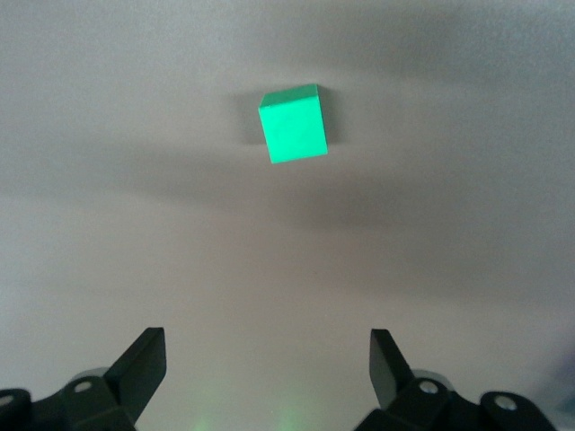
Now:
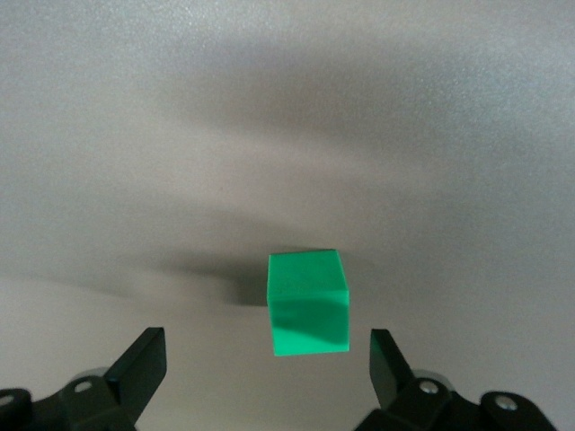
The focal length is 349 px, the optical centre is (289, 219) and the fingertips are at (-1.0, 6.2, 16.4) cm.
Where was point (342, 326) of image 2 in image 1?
[319, 128]
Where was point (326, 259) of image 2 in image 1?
[307, 88]
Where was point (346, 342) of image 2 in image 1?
[324, 144]
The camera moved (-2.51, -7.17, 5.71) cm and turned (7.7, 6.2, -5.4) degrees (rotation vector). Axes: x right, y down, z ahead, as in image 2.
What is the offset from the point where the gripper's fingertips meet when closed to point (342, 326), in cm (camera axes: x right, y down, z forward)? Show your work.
In image 1: (319, 128)
Lens distortion: small
With the camera's turn undone = (319, 128) rotated by (-7.7, -6.2, 5.4) degrees = (287, 178)
Shift in y = 178 - 326 = -148 px
Pixels from centre = 178 - 219 = -41 px
Depth = (focal length * move down - pixels from centre * move ahead) / shift = (349 * (-7.17) - (-41) * 5.71) / (-148) = (-2502.33 - (-234.11)) / (-148) = -2268.22 / (-148) = 15.3 cm
Right of the camera = (x - centre x) * depth / focal length = (342 - 289) * 15.3 / 349 = 2.3 cm
Down from the camera = (y - centre y) * depth / focal length = (326 - 219) * 15.3 / 349 = 4.7 cm
Offset = (right, down, depth) - fingertips = (2.3, 4.7, 15.3) - (-1.0, 6.2, 16.4) = (3.3, -1.5, -1.1) cm
Would closing now pinch that exact spot? maybe
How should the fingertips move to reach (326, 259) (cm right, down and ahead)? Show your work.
In image 1: (307, 88)
Lens distortion: small
With the camera's turn undone = (307, 88) rotated by (-7.7, -6.2, 5.4) degrees = (279, 140)
Shift in y = 140 - 259 = -119 px
Pixels from centre = 140 - 219 = -79 px
Depth = (focal length * move down - pixels from centre * move ahead) / shift = (349 * (-7.17) - (-79) * 5.71) / (-119) = (-2502.33 - (-451.09)) / (-119) = -2051.24 / (-119) = 17.2 cm
Right of the camera = (x - centre x) * depth / focal length = (326 - 289) * 17.2 / 349 = 1.8 cm
Down from the camera = (y - centre y) * depth / focal length = (259 - 219) * 17.2 / 349 = 2.0 cm
Offset = (right, down, depth) - fingertips = (1.8, 2.0, 17.2) - (-1.0, 6.2, 16.4) = (2.8, -4.2, 0.8) cm
Would closing now pinch that exact spot? no
